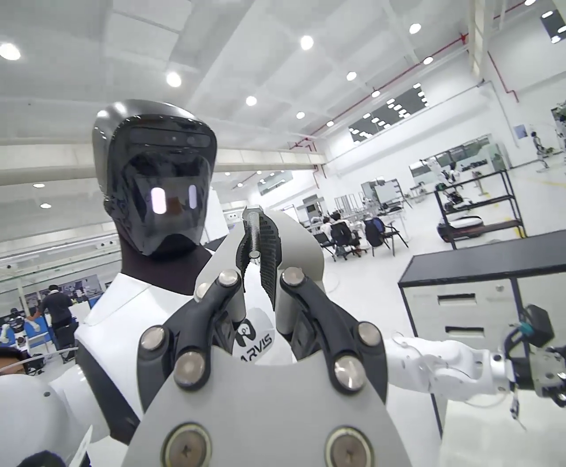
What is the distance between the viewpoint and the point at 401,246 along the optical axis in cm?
441.7

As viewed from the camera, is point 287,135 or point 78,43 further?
point 287,135

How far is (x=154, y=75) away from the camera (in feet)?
10.27

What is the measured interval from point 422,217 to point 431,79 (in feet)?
11.82

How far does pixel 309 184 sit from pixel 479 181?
14.208ft

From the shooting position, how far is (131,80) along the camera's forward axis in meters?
3.06

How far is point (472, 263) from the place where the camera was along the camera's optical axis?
2.422ft

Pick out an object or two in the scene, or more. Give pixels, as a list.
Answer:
- threaded bolt (253, 239)

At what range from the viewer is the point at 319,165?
732.8 centimetres

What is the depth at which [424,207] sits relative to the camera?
5065 millimetres

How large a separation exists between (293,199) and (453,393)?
6.51 metres

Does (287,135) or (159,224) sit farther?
(287,135)

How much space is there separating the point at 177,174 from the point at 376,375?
0.32 meters

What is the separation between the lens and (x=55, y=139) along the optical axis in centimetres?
341.0

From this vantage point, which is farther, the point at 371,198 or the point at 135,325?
the point at 371,198

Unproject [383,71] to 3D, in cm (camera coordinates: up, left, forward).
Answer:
(386.3, -281.7, 499.4)

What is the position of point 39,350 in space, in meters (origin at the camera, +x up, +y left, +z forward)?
(-2.079, 3.846, 3.271)

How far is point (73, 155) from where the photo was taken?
133.31 inches
